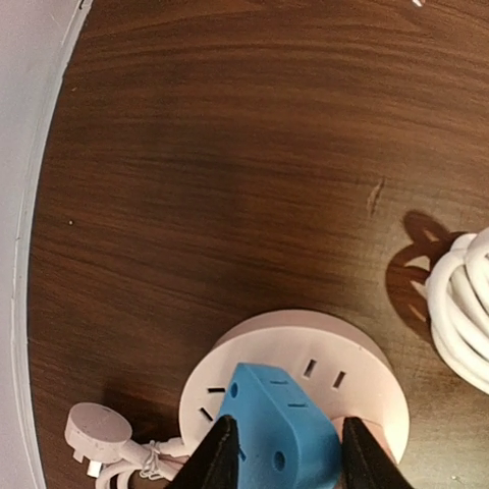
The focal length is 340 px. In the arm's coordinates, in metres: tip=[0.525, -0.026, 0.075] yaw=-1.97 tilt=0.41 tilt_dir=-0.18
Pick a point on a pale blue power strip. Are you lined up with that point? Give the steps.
Pale blue power strip: at (289, 438)
Spot straight below the gripper: (289, 432)
Error right in the picture ≈ 0.001 m
Error up in the picture ≈ 0.004 m
Picture right, in the arm's axes = (cos(yaw), sin(yaw)) = (cos(-1.97), sin(-1.97)) = (-0.389, -0.921)
Picture up, in the arm's axes = (-sin(yaw), cos(yaw)) = (0.921, -0.389)
Move = error right * picture right + error up * picture up = 0.001 * (-0.389, -0.921) + 0.004 * (0.921, -0.389) = (0.003, -0.002) m
Target = tip + move = (0.525, -0.026) + (0.003, -0.002) = (0.528, -0.028) m
Distance to move = sqrt(0.003^2 + (-0.002)^2) = 0.004 m
Lined up (within 0.02 m)? 0.004 < 0.02, so yes
